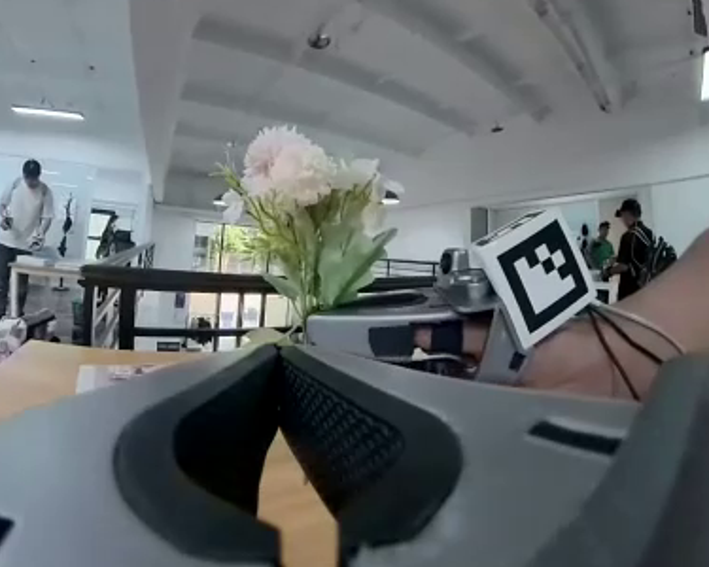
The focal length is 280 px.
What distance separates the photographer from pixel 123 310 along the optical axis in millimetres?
812

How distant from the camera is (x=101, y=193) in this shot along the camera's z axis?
12.062 ft

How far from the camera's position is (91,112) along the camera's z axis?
302.6 cm

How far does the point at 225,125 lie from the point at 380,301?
556.1 centimetres

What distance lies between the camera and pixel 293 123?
14.720ft

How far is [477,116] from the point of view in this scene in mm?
4779

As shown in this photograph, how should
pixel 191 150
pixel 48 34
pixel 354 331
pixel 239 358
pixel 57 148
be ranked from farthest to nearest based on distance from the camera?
pixel 191 150 > pixel 57 148 > pixel 48 34 > pixel 354 331 > pixel 239 358

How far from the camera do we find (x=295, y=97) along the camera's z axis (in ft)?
12.873

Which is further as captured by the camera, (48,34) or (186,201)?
(186,201)

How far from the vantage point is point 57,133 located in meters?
2.720

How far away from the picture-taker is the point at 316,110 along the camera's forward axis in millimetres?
4445

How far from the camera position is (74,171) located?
309.6 cm

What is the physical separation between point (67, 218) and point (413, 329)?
5.665 meters

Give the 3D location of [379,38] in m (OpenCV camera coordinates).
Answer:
(0.484, -2.846, 2.706)

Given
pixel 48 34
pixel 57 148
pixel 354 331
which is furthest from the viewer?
pixel 57 148

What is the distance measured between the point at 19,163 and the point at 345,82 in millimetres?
5669

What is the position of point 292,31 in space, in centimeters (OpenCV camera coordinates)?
(-55.0, -288.6, 243.6)

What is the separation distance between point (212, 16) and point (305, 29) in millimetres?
1099

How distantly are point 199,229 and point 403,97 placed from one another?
4.380m

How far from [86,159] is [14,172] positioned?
1.349m

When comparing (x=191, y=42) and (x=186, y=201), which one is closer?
(x=191, y=42)

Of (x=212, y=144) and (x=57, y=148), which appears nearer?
(x=57, y=148)

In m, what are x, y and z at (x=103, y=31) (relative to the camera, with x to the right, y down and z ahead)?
(-2.848, -2.937, 1.631)
